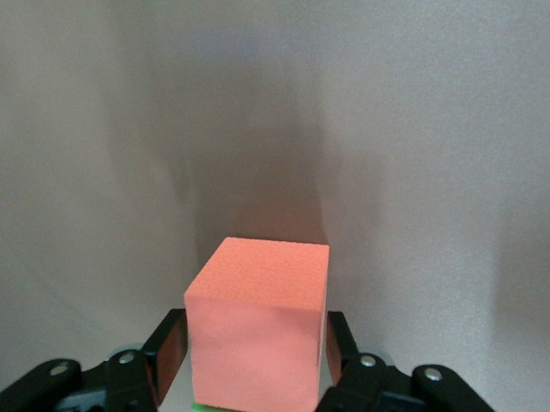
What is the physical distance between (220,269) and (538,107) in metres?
0.155

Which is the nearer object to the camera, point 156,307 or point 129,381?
point 129,381

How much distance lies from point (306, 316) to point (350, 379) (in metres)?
0.033

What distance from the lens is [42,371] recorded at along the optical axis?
0.333 feet

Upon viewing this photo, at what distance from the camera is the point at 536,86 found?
0.450 ft

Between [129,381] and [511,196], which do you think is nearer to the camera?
[129,381]

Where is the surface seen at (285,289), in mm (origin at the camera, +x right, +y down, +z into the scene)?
(5, 35, 141)

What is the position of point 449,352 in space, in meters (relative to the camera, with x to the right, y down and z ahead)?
(0.097, 0.082, 0.184)

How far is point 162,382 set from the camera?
125 mm

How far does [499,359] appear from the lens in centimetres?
17.8

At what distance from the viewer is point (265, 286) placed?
144 mm

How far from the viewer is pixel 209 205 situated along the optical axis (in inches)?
7.62

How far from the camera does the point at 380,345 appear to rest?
193mm

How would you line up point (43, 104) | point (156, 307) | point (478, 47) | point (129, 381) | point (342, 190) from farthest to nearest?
point (156, 307) → point (43, 104) → point (342, 190) → point (478, 47) → point (129, 381)

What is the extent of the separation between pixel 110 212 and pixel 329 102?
0.151 m

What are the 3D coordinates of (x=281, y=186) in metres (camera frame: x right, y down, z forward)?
(0.003, -0.011, 0.179)

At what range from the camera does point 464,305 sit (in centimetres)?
17.3

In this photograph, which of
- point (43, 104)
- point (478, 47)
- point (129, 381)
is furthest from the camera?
point (43, 104)

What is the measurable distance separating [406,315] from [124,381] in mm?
145

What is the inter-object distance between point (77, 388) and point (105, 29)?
16.9cm

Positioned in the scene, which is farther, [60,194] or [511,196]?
[60,194]

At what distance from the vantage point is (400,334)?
188 millimetres

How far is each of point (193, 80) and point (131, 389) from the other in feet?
0.465
